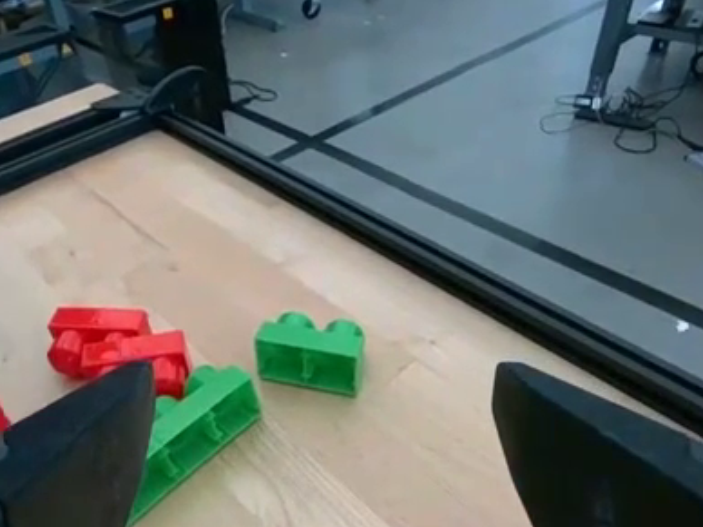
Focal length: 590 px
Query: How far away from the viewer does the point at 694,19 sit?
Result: Maybe 2.43 meters.
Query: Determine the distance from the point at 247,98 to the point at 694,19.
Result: They're about 1.78 meters apart.
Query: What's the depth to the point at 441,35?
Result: Depth: 3.20 meters.
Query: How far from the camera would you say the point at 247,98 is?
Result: 2.67 meters, roughly.
